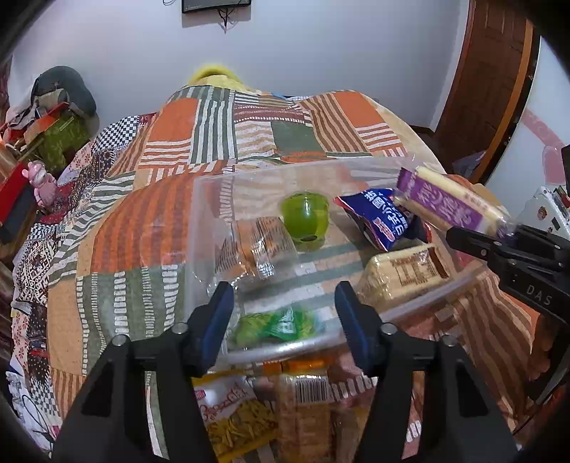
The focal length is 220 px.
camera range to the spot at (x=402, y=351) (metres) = 0.061
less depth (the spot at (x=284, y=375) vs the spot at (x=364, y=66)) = spot at (x=284, y=375)
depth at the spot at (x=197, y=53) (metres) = 0.927
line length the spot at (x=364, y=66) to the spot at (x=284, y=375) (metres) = 1.842
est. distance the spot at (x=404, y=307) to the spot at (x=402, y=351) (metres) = 0.058
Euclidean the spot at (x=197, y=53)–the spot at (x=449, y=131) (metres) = 2.261
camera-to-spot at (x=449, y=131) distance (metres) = 1.561
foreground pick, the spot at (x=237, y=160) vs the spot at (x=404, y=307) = spot at (x=404, y=307)
